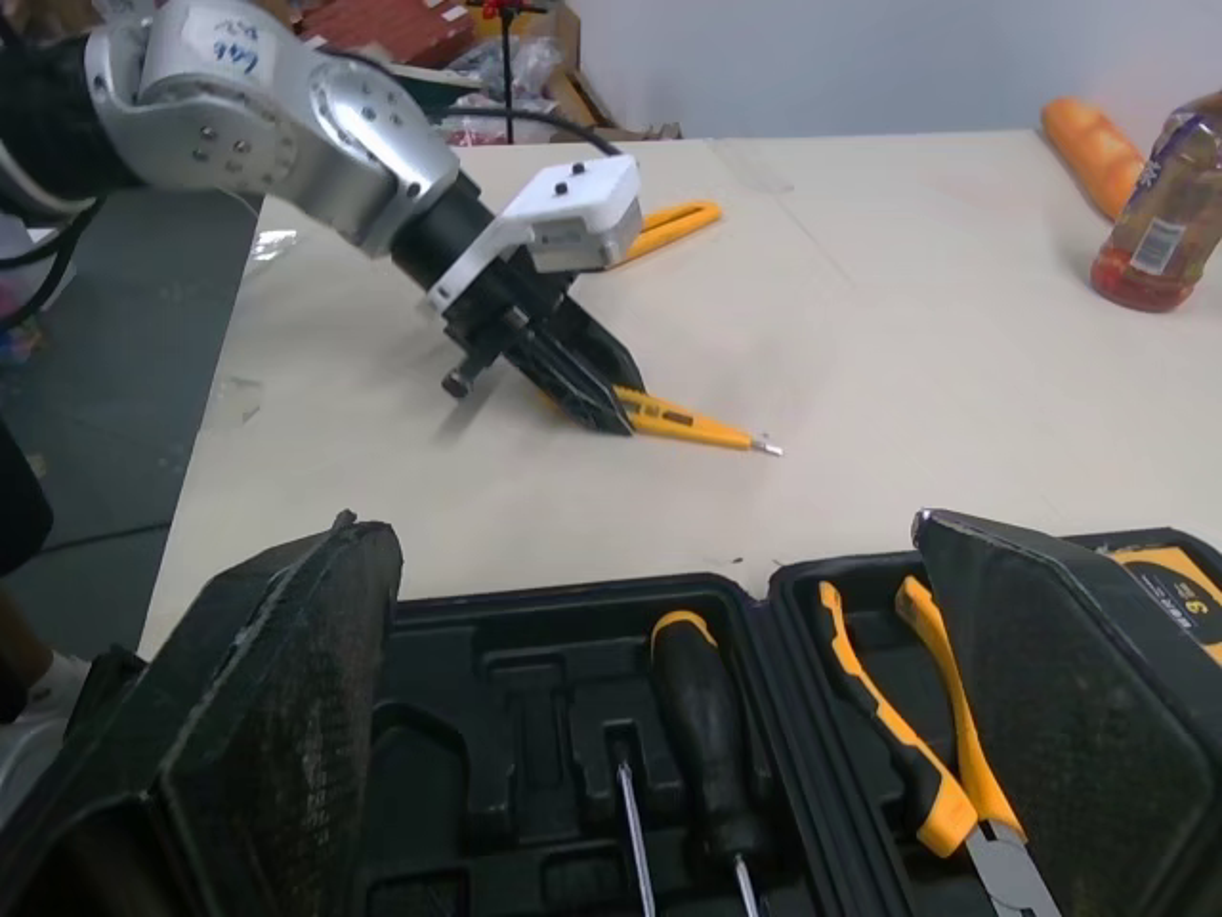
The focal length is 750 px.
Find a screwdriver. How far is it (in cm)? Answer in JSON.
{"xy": [697, 698], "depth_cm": 23.8}
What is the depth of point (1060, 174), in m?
0.646
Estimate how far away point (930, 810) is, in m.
0.214
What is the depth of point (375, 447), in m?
0.353
